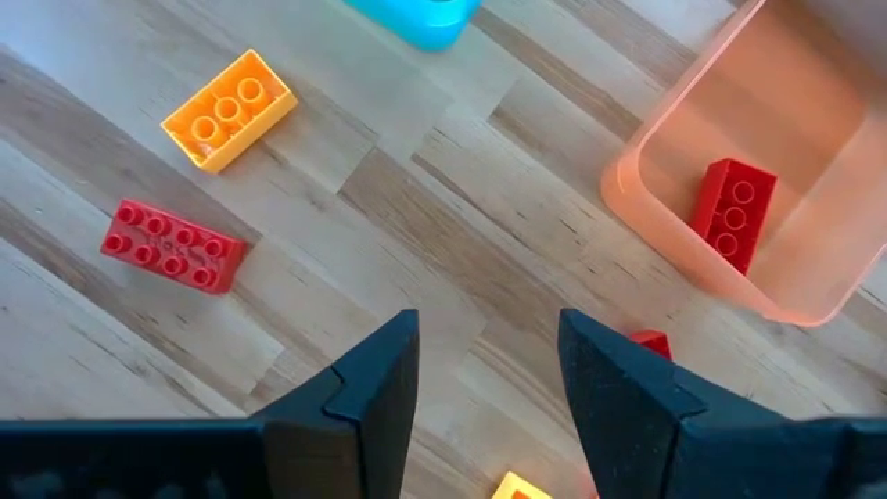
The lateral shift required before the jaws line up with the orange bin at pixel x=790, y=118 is 20.7 centimetres to the right.
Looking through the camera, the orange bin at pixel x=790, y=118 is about 28.8 centimetres away.
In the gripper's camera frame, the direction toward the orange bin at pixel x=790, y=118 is up.
